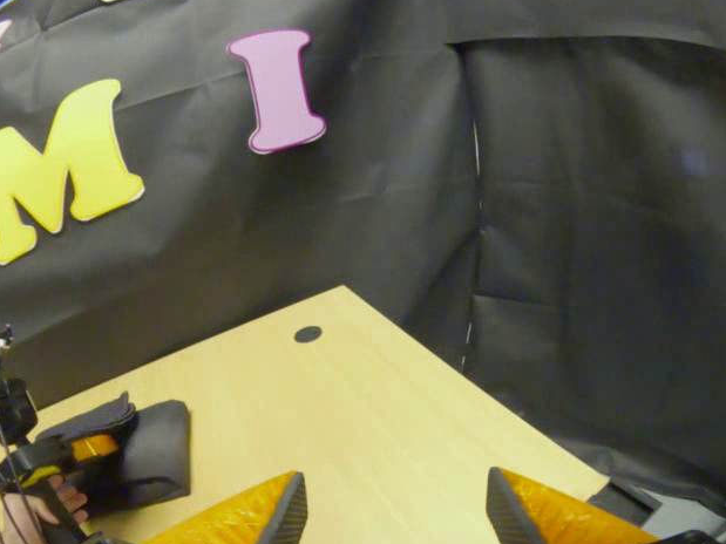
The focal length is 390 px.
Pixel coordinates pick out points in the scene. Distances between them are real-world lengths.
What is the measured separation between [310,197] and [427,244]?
30.4 centimetres

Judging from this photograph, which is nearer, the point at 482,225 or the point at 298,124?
the point at 298,124

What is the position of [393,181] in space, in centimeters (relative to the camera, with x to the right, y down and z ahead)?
(6.5, -23.3, 81.9)

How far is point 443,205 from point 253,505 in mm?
847

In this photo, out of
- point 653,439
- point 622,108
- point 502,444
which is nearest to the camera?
point 502,444

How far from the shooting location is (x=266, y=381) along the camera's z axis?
55.9 centimetres

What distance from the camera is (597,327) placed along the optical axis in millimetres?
741

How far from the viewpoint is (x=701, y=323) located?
527 mm

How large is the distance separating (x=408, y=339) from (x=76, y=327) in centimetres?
66.0

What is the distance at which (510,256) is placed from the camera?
0.877 meters

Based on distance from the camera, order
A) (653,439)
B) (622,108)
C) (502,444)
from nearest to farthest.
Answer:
(502,444), (622,108), (653,439)

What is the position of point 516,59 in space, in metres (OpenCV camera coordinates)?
(0.320, -0.560, 0.664)

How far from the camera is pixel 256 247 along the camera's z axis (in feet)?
2.427

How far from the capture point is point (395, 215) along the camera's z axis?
844 mm

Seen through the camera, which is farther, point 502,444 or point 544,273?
point 544,273

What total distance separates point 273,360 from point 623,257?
726mm

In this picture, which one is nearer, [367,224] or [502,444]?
[502,444]

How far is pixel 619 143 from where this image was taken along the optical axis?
0.571 m

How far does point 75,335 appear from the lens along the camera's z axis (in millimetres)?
597

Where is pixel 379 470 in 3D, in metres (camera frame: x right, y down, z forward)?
(0.014, 0.242, 0.352)

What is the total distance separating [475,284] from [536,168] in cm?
39.9

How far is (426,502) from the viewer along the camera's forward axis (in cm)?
29.8

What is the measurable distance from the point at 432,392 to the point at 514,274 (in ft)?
1.799
